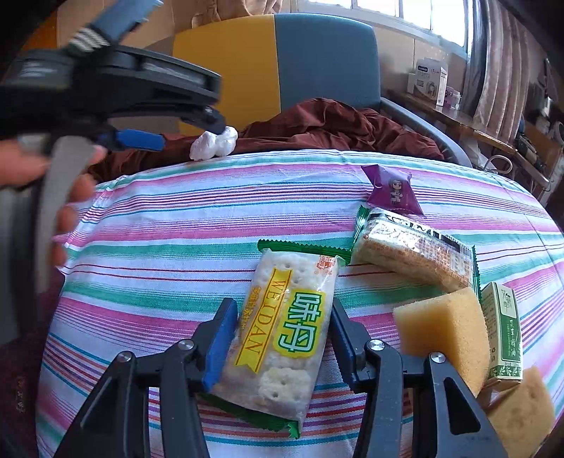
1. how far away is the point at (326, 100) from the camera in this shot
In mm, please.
approximately 367 mm
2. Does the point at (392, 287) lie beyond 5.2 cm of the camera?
yes
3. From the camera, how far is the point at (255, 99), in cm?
approximately 60.7 cm
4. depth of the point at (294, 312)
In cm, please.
approximately 10.2 cm
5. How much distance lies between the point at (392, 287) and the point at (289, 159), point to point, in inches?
approximately 7.4 in
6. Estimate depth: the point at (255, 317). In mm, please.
approximately 103 mm
